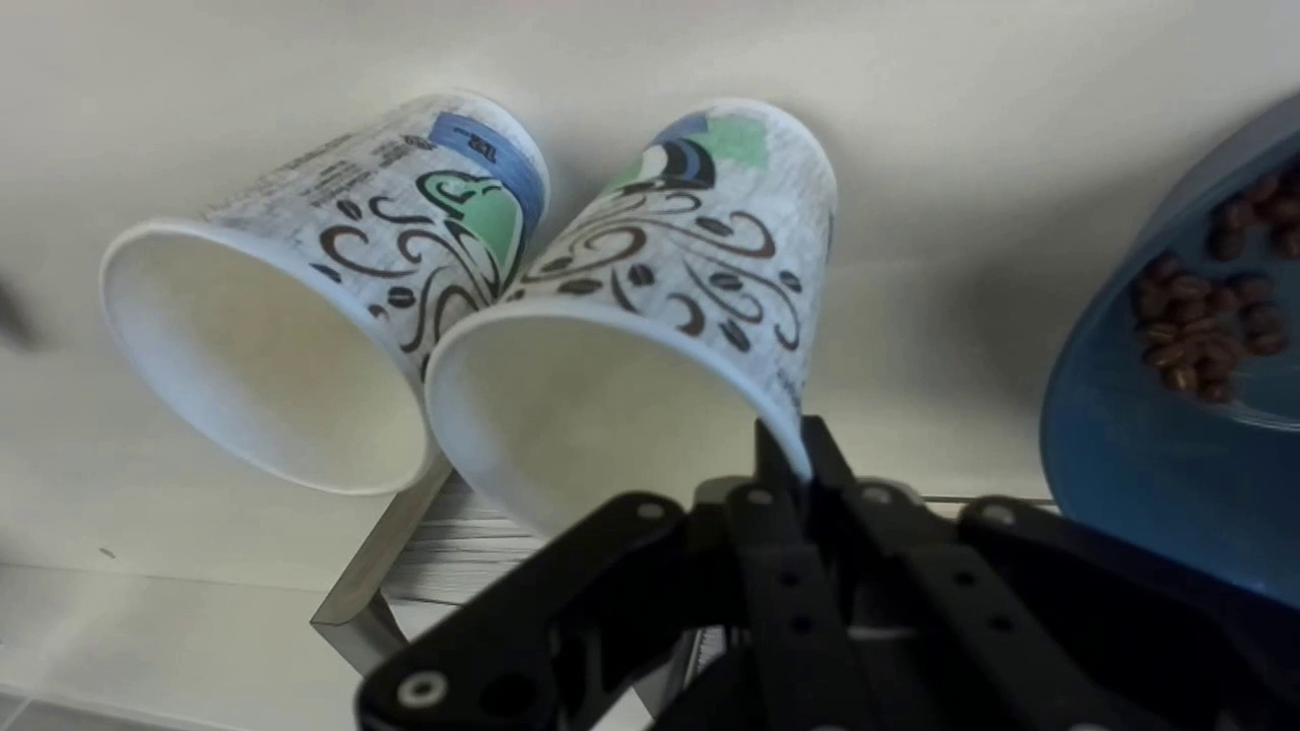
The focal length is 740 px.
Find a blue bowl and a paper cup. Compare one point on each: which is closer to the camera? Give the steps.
Blue bowl: at (1171, 468), depth ≈ 24.1 cm
Paper cup: at (322, 275), depth ≈ 16.2 cm
Comparison: 16.2 < 24.1
Closer to the camera: paper cup
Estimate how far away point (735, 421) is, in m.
0.194
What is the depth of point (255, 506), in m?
0.490
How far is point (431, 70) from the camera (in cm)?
24.7
